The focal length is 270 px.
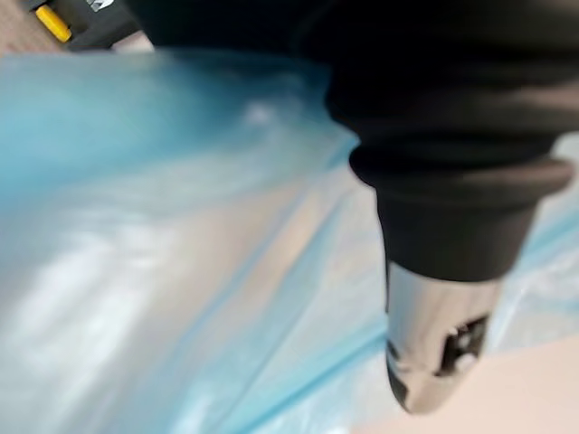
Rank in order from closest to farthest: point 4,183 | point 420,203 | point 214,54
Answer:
point 214,54 < point 420,203 < point 4,183

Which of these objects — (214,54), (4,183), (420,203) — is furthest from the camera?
(4,183)

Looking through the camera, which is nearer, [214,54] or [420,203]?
[214,54]

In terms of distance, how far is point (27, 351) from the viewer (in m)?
0.137

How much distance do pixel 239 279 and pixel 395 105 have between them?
4.81 inches

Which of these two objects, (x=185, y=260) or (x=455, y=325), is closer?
(x=455, y=325)

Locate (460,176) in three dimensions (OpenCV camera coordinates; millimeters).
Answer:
(47, -14, 79)

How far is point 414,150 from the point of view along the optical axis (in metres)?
0.082

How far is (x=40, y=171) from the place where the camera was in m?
0.127

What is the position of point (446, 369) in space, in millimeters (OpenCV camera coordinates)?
(37, 36, 68)

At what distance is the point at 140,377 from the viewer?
150 mm

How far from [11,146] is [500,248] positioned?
20.7 centimetres

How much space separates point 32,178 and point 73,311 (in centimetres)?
7.1

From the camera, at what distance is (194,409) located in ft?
0.518

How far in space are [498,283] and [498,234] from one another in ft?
0.078

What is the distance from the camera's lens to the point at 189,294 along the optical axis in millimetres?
155

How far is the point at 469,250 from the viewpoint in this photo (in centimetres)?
9.3

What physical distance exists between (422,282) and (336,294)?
0.357 ft

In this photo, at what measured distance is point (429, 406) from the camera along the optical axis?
0.262 feet

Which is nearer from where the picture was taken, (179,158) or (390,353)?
(390,353)

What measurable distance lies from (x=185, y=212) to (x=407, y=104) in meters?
0.122

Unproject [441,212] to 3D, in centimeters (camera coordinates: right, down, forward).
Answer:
(4.6, -0.4, 8.6)

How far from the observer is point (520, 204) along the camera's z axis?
0.080m
